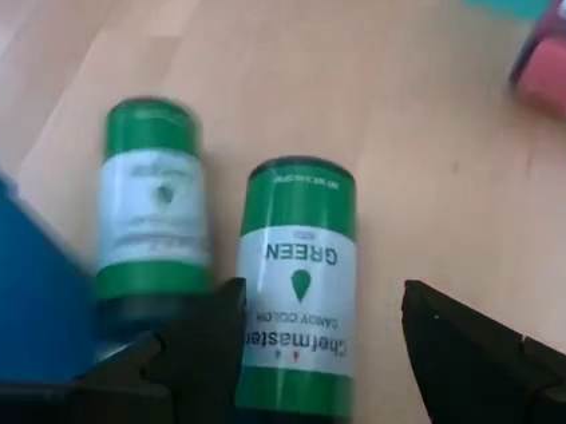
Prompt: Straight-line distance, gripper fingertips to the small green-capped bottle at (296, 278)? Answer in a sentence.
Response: The separation between the fingertips and the small green-capped bottle at (296, 278) measures 0.5 in.

